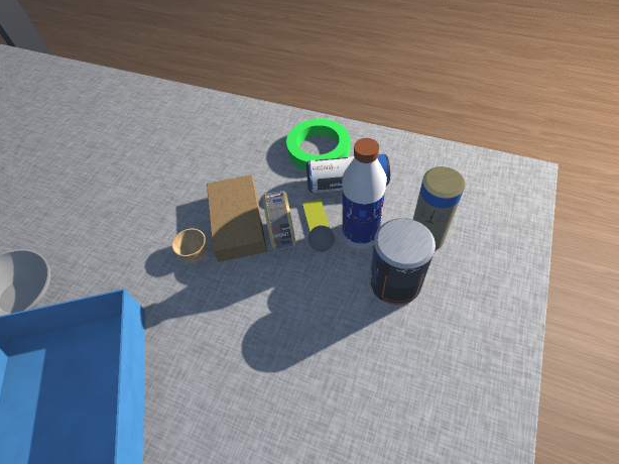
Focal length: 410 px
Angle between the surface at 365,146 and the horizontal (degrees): 0
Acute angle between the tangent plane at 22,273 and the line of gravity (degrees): 61
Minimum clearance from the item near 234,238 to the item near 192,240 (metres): 0.01
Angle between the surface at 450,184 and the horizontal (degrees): 0
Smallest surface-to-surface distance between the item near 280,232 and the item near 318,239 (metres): 0.02
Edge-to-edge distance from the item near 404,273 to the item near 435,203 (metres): 0.03
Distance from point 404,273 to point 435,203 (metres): 0.10
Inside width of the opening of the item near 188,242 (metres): 0.05
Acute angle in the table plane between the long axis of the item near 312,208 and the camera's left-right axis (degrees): 78
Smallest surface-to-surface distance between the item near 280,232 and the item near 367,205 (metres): 0.07
